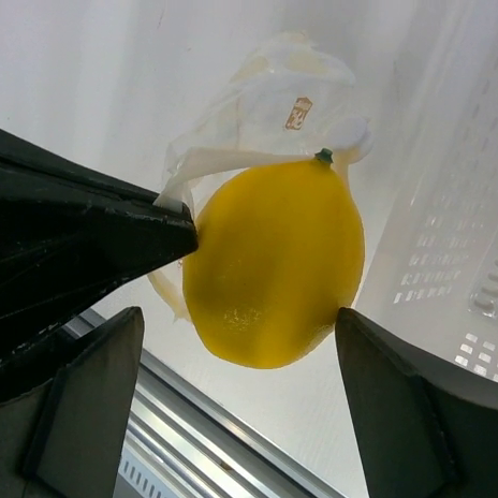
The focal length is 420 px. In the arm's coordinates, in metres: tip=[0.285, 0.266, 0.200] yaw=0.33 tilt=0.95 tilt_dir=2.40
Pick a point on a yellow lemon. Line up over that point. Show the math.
Yellow lemon: pixel (273, 271)
Where the gripper would land: (237, 316)
Error right in the image ≈ 0.017 m
Error up in the image ≈ 0.018 m
Image right, in the arm's axes = (cos(yaw), sin(yaw)) = (cos(0.33), sin(0.33)) = (0.946, 0.324)
Image up, in the arm's axes = (-sin(yaw), cos(yaw)) = (-0.324, 0.946)
Move = error right × image right + error up × image up = 0.017 × (0.946, 0.324) + 0.018 × (-0.324, 0.946) = (0.010, 0.023) m
Goal = tip + move = (0.285, 0.266) + (0.010, 0.023) = (0.295, 0.289) m
Distance to move = √(0.010² + 0.023²) = 0.025 m
Lined up before moving (within 0.02 m)? 0.025 ≥ 0.02, so no
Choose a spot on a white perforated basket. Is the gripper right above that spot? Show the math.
White perforated basket: pixel (472, 279)
Where the gripper would land: (237, 316)
Error right in the image ≈ 0.057 m
Error up in the image ≈ -0.001 m
Image right, in the arm's axes = (cos(yaw), sin(yaw)) = (cos(0.33), sin(0.33)) = (0.946, 0.324)
Image up, in the arm's axes = (-sin(yaw), cos(yaw)) = (-0.324, 0.946)
Move = error right × image right + error up × image up = 0.057 × (0.946, 0.324) + (-0.001) × (-0.324, 0.946) = (0.054, 0.018) m
Goal = tip + move = (0.285, 0.266) + (0.054, 0.018) = (0.339, 0.284) m
Distance to move = √(0.054² + 0.018²) = 0.057 m
Lined up (within 0.02 m)? 0.057 ≥ 0.02, so no
